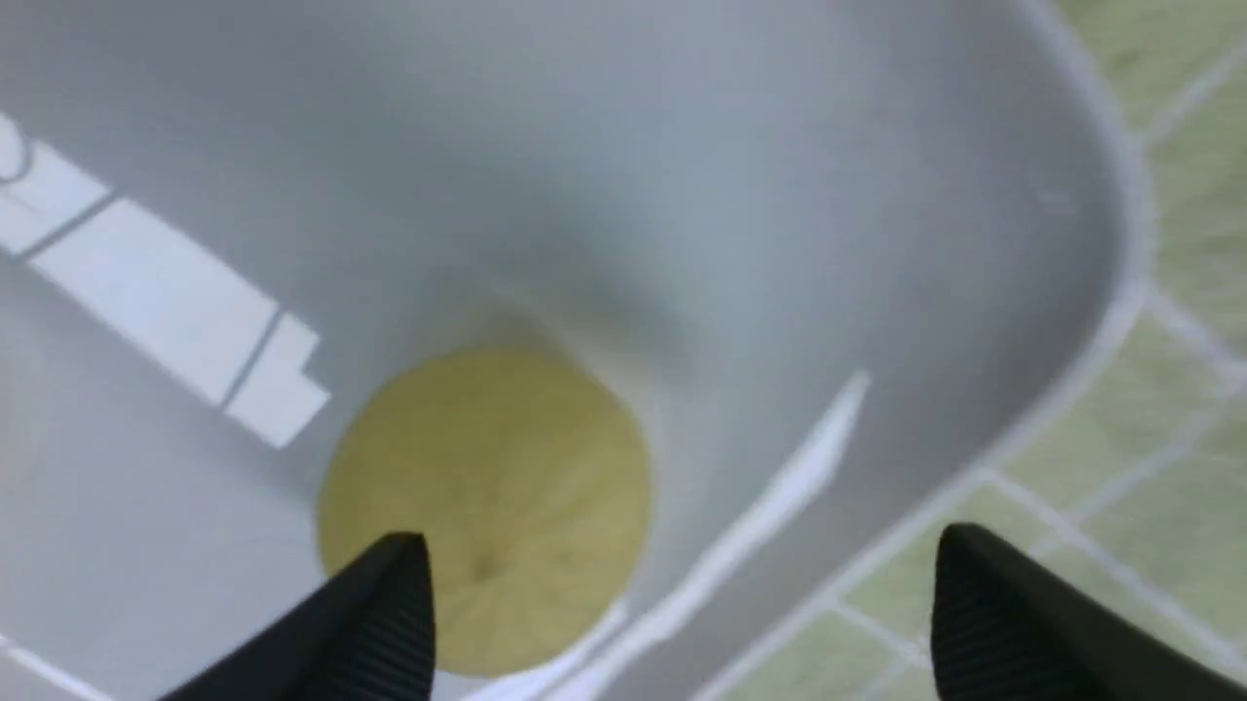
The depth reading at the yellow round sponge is 14.1 centimeters.
